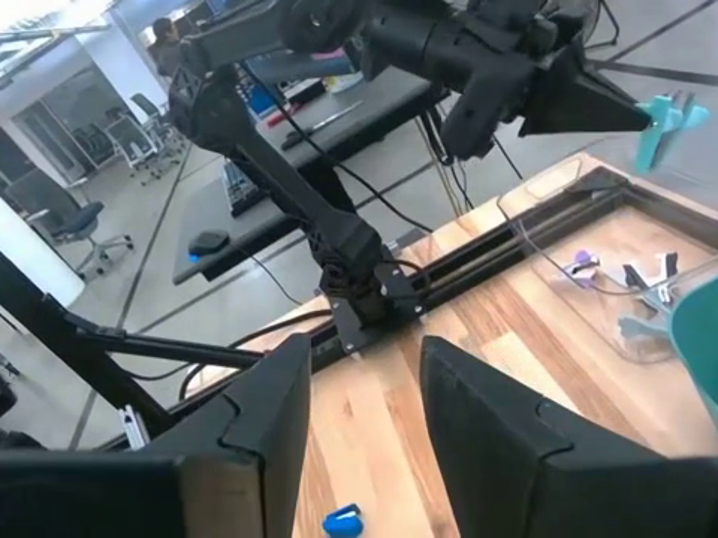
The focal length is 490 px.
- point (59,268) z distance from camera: 151 in.
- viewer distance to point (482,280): 27 in.
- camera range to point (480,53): 13 in.
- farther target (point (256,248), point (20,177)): Point (20,177).
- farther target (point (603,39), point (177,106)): Point (603,39).
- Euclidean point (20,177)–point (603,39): 190 in.
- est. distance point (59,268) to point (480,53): 171 in.
